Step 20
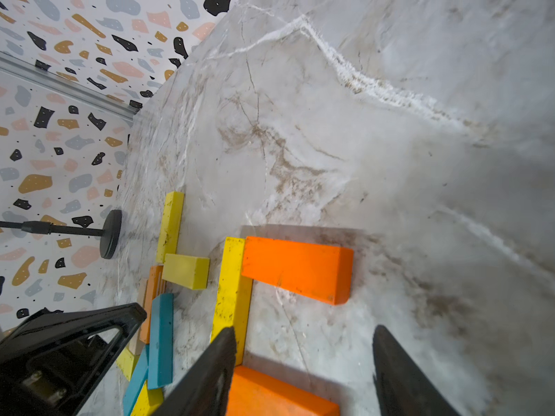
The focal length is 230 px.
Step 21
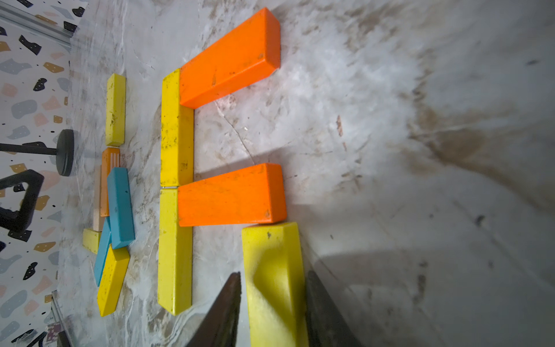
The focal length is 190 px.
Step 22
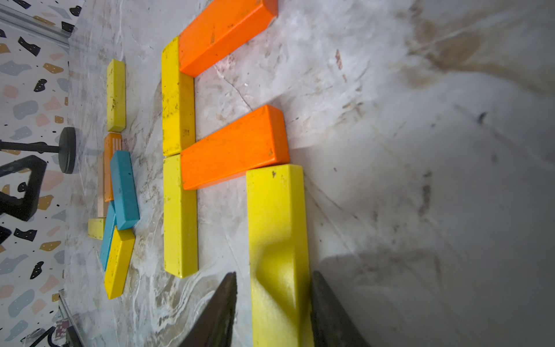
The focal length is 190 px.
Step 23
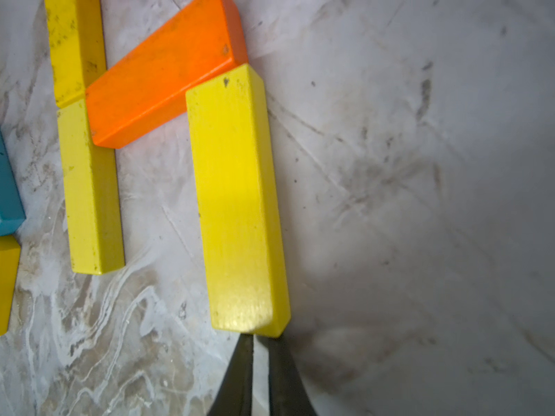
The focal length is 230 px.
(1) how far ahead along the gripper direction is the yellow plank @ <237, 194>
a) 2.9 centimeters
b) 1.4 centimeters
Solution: b
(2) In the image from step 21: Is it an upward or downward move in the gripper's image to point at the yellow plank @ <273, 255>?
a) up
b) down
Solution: a
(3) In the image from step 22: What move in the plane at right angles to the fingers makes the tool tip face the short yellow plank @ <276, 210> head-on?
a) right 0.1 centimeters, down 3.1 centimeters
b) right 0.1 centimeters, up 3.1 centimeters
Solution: b
